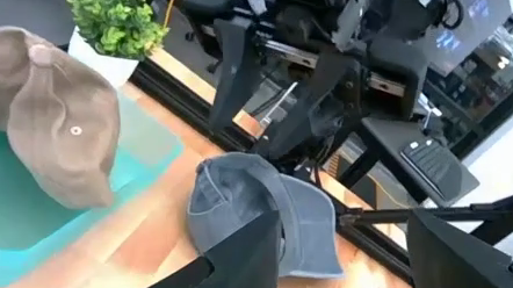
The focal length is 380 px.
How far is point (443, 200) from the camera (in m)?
1.079
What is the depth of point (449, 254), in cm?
8.0
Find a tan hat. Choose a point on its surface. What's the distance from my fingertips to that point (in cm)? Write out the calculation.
Where the fingertips would meet: at (344, 229), depth: about 11.0 cm
Tan hat: at (41, 114), depth: about 30.6 cm
Forward = object depth - fingertip depth = 30.6 - 11.0 = 19.6 cm
Right of the fingertips: about -23.1 cm
Down from the fingertips: about -6.0 cm
Total distance = sqrt(forward^2 + right^2 + down^2) = sqrt(19.6^2 + (-23.1)^2 + (-6.0)^2) = 30.9 cm
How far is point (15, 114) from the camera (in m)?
0.298
